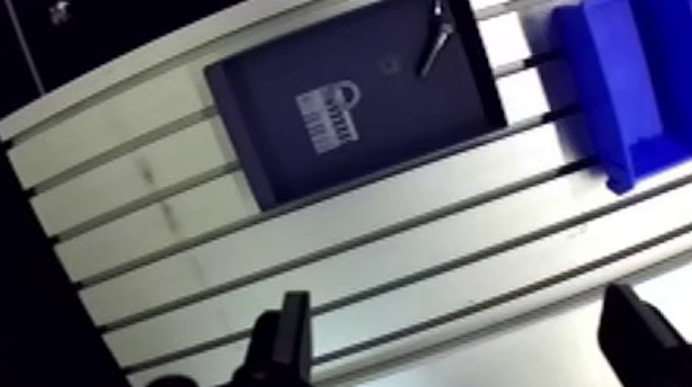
what is distance of the tray at (x=273, y=146) to the camera
Options: 32 centimeters | 117 centimeters | 75 centimeters | 49 centimeters
49 centimeters
What distance separates the bolt at (x=438, y=47) from the camera?
Options: 46 centimeters | 23 centimeters
46 centimeters
The bin at (x=639, y=74) and the tray at (x=273, y=146): distance?
Options: 32 centimeters | 16 centimeters
32 centimeters
